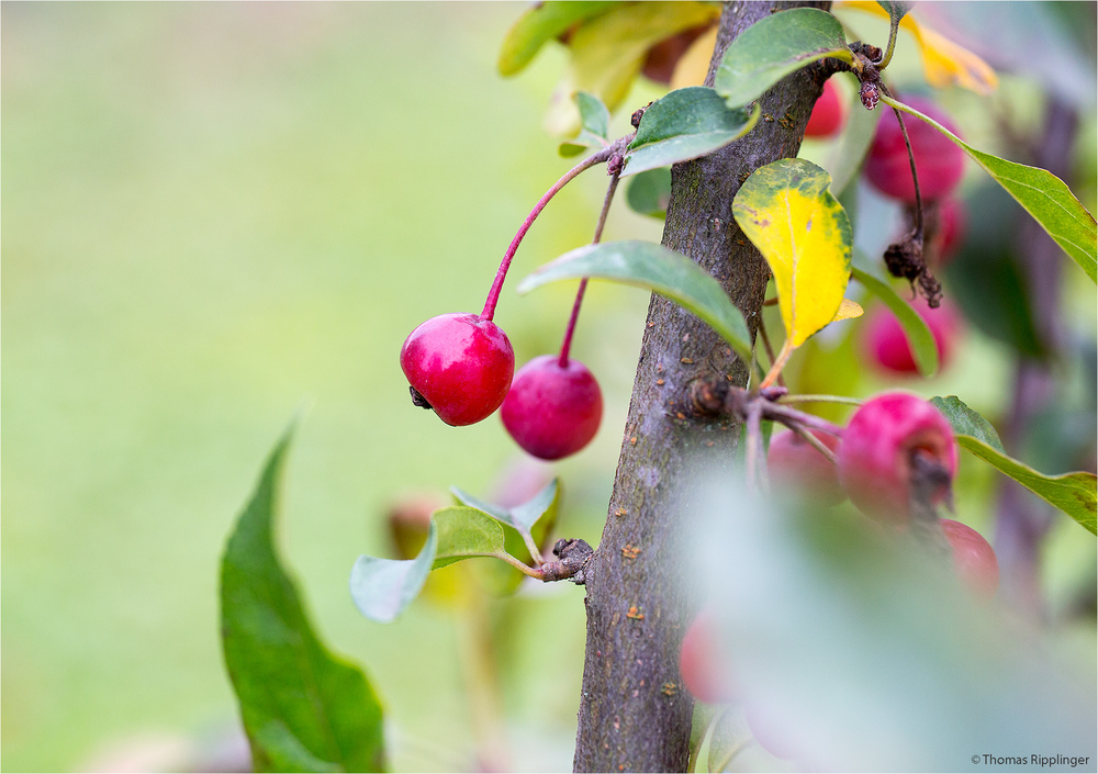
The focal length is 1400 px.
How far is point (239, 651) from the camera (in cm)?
30.4
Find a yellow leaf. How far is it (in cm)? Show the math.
Pixel: (798, 242)
Edges: (779, 160), (818, 329)
Size in the image = sqrt((818 - 779)^2 + (329 - 160)^2) = 173 px
Real size: about 3.0 cm
Depth = focal length * real size / size in the image = 1400 * 3.0 / 173 = 24.3 cm
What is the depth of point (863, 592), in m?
0.20
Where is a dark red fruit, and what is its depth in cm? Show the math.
Pixel: (896, 456)
Edges: (876, 518), (916, 395)
Size in the image = sqrt((916 - 876)^2 + (518 - 395)^2) = 129 px
Real size: about 2.0 cm
Depth = focal length * real size / size in the image = 1400 * 2.0 / 129 = 21.7 cm
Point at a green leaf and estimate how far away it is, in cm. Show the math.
Pixel: (652, 278)
Edges: (564, 254), (742, 315)
Size in the image = sqrt((742 - 564)^2 + (315 - 254)^2) = 188 px
Real size: about 2.9 cm
Depth = focal length * real size / size in the image = 1400 * 2.9 / 188 = 21.6 cm
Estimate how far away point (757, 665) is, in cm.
19.6
